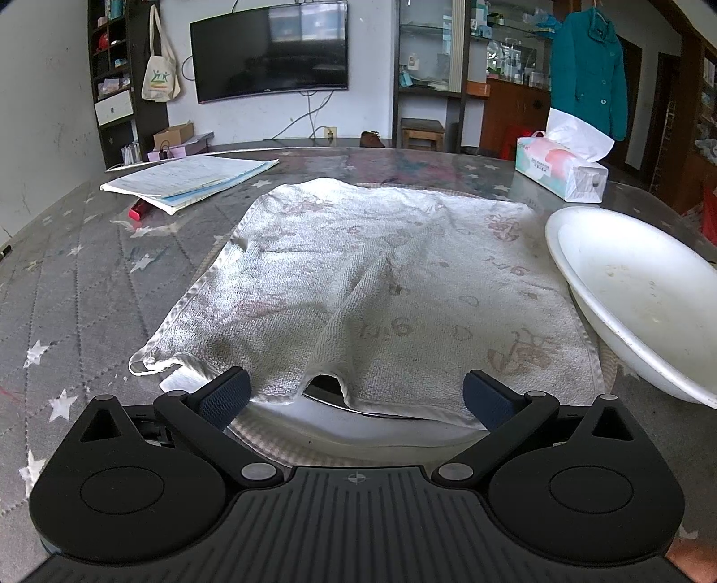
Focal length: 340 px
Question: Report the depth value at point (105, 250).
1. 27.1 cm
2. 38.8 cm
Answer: 1.

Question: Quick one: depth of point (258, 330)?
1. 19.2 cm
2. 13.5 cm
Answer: 1.

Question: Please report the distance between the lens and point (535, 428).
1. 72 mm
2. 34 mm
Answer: 1.

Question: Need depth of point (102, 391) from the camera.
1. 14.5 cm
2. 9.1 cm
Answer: 1.

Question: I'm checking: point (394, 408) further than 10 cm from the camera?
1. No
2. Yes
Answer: 2.

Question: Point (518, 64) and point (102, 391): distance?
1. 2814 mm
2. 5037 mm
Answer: 1.

